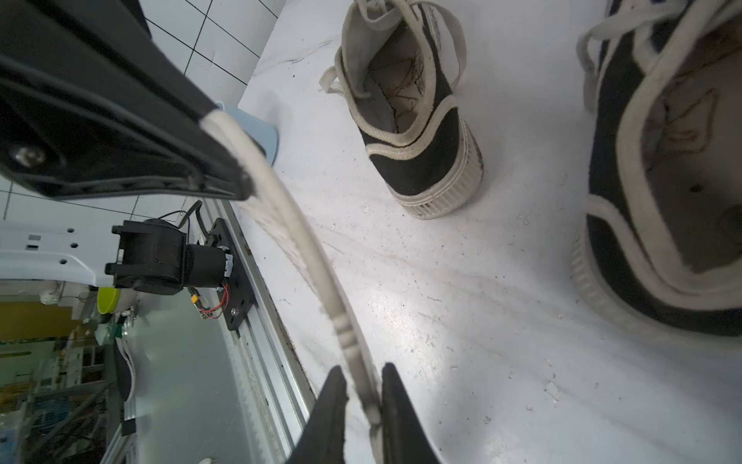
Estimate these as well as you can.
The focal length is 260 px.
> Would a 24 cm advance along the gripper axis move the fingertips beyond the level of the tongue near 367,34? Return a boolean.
True
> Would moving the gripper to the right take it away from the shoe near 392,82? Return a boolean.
False
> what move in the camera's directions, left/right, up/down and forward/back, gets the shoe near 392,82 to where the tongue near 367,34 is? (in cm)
left: 2, up: 2 and back: 3
